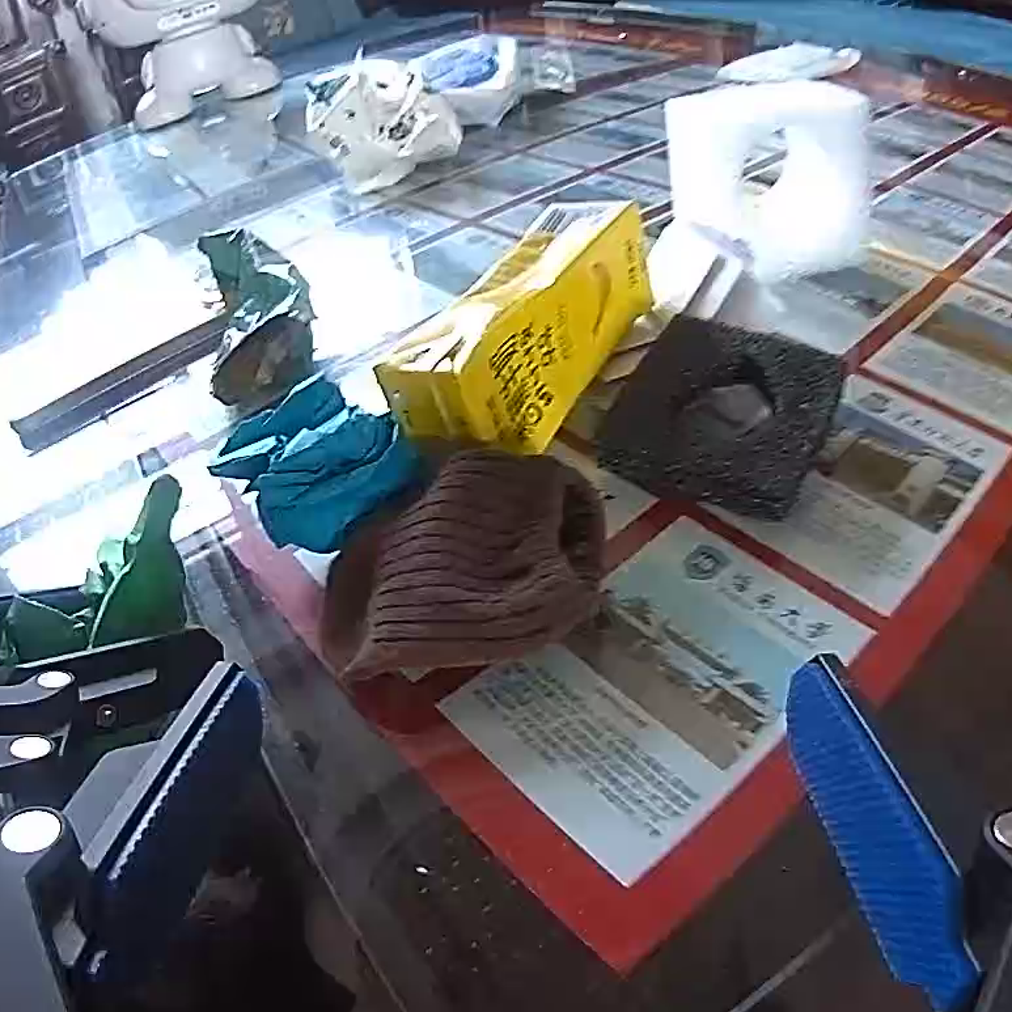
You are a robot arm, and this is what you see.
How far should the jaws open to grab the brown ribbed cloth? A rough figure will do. 8 cm
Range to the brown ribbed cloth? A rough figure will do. 21 cm
